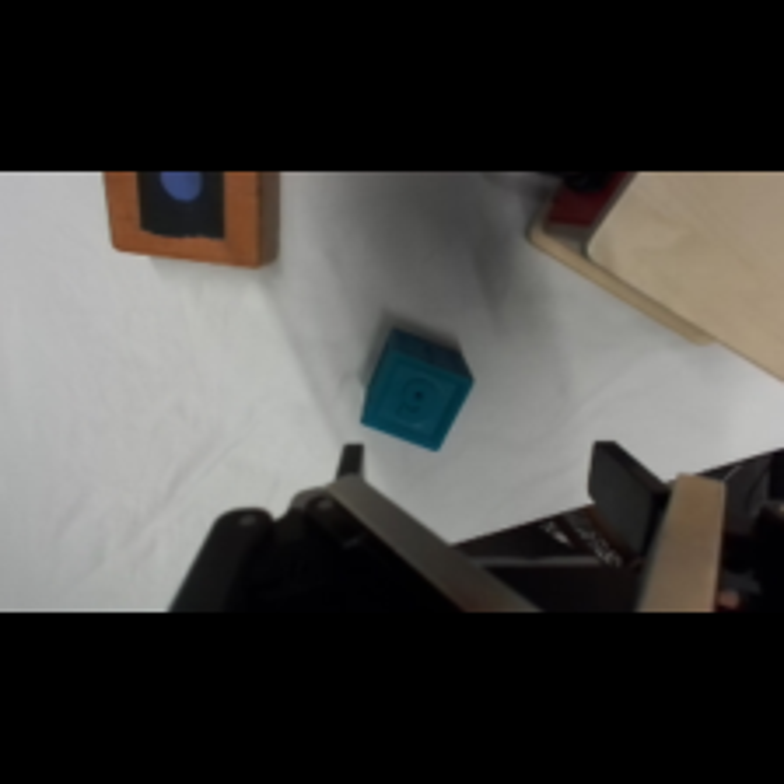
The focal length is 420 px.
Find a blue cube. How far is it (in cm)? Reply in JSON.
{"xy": [418, 390], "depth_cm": 26.6}
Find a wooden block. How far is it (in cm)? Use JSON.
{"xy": [246, 236], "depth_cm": 24.3}
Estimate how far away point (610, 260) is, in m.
0.17
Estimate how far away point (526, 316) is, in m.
0.29
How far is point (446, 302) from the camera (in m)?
0.29
